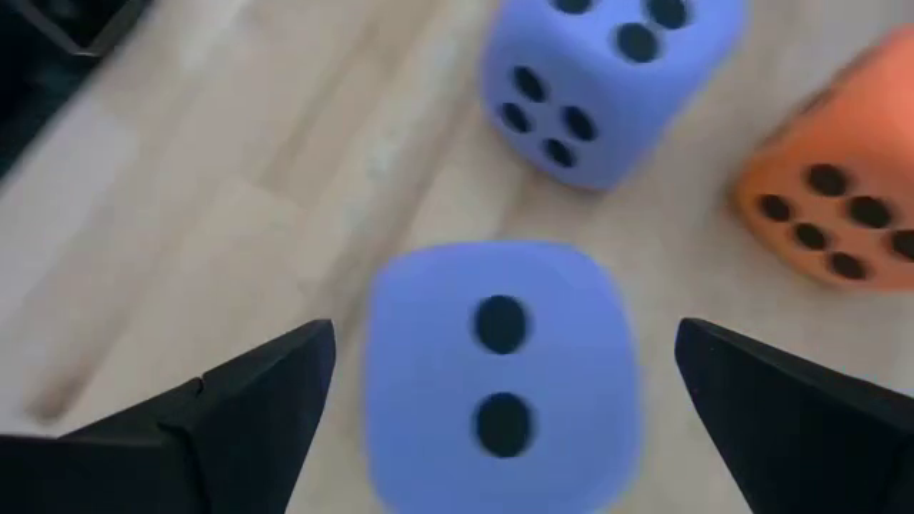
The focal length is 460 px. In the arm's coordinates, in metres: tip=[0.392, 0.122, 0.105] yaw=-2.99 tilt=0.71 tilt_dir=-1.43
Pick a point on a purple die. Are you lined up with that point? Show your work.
Purple die: pixel (516, 369)
Where the gripper would land, going straight down: (498, 350)
Offset right in the picture ≈ 0.005 m
Offset up in the picture ≈ -0.005 m
Picture right, in the arm's axes = (cos(yaw), sin(yaw)) = (cos(-2.99), sin(-2.99)) = (-0.989, -0.151)
Picture up, in the arm's axes = (-sin(yaw), cos(yaw)) = (0.151, -0.989)
Move = offset right × picture right + offset up × picture up = 0.005 × (-0.989, -0.151) + (-0.005) × (0.151, -0.989) = (-0.006, 0.004) m
Goal = tip + move = (0.392, 0.122) + (-0.006, 0.004) = (0.386, 0.126) m
Distance to move = √((-0.006)² + 0.004²) = 0.007 m
Lined up (within 0.02 m)? 0.007 < 0.02, so yes
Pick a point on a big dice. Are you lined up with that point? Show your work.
Big dice: pixel (826, 180)
Where the gripper would land, going straight down: (498, 350)
Offset right in the picture ≈ 0.129 m
Offset up in the picture ≈ 0.069 m
Picture right, in the arm's axes = (cos(yaw), sin(yaw)) = (cos(-2.99), sin(-2.99)) = (-0.989, -0.151)
Picture up, in the arm's axes = (-sin(yaw), cos(yaw)) = (0.151, -0.989)
Move = offset right × picture right + offset up × picture up = 0.129 × (-0.989, -0.151) + 0.069 × (0.151, -0.989) = (-0.117, -0.088) m
Goal = tip + move = (0.392, 0.122) + (-0.117, -0.088) = (0.275, 0.034) m
Distance to move = √((-0.117)² + (-0.088)²) = 0.146 m
Lined up (within 0.02 m)? 0.146 ≥ 0.02, so no
